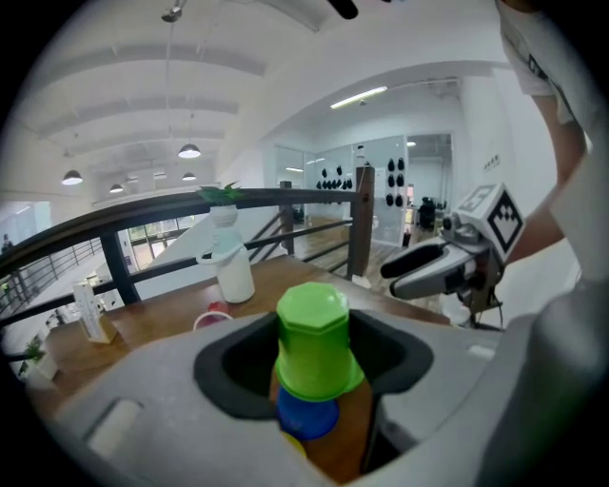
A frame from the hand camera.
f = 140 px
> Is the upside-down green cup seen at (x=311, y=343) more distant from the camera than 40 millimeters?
yes
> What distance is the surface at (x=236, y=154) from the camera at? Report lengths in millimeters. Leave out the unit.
3216
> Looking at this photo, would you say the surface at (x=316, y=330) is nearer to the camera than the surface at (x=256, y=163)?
yes
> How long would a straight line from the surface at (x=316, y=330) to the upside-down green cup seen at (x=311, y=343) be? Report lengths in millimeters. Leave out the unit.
14
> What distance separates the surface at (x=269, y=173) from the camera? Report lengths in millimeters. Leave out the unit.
3064
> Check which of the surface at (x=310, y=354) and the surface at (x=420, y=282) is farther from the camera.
surface at (x=420, y=282)
